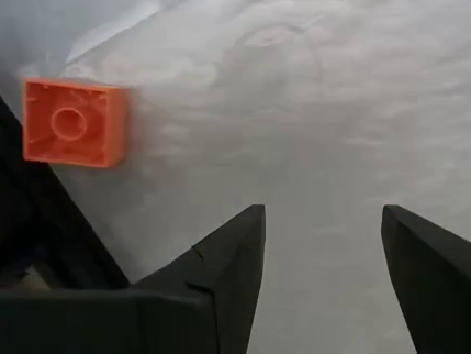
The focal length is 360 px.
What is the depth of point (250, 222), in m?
0.089
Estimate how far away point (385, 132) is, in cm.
17.5
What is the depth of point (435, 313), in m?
0.073
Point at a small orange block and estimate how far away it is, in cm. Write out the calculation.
Location: (74, 123)
Opposite edges: (73, 164), (76, 80)
Span in pixels = √((76 - 73)² + (164 - 80)²) = 84 px
Real span ≈ 3.3 cm
Distance = focal length · real span / span in pixels = 360 · 3.3 / 84 = 14.1 cm
